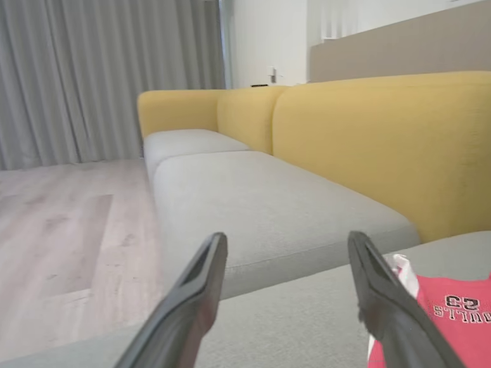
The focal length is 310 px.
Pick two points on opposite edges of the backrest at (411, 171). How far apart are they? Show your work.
Actual size ≈ 42.5 cm
Opposite edges: (405, 75), (415, 225)
Apparent size = sqrt((415 - 405)^2 + (225 - 75)^2) = 150 px
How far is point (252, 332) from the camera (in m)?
0.340
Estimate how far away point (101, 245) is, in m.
1.365
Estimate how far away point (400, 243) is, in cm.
71.9
